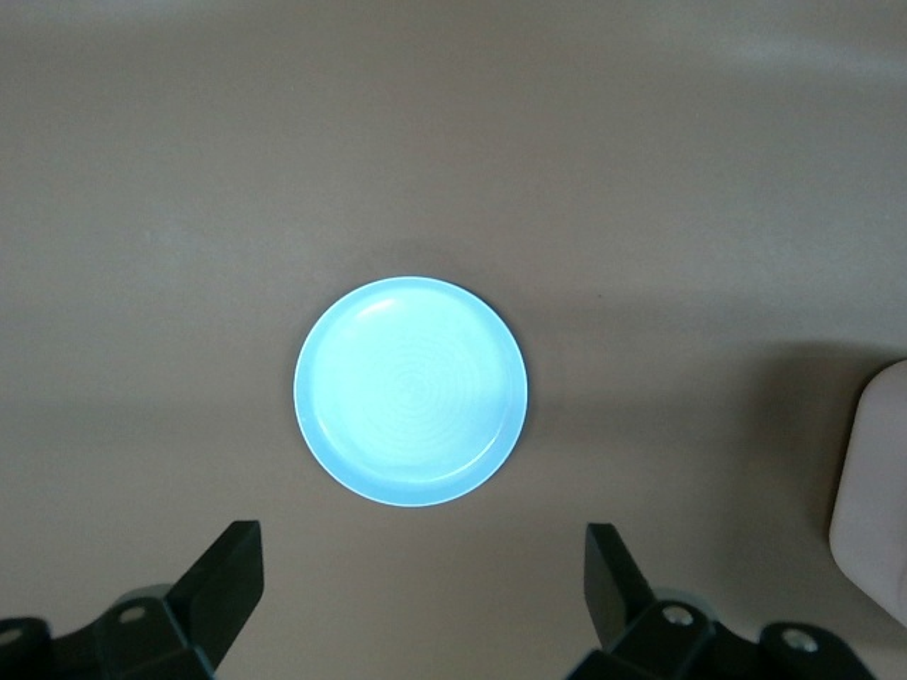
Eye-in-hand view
With 70cm more along my pointing direction, would I still be short of the blue plate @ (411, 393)? Reply YES or NO.
Answer: NO
How far must the arm move sideways so the gripper is aligned with the blue plate? Tell me briefly.
Answer: 2.8cm left to line up with the blue plate.
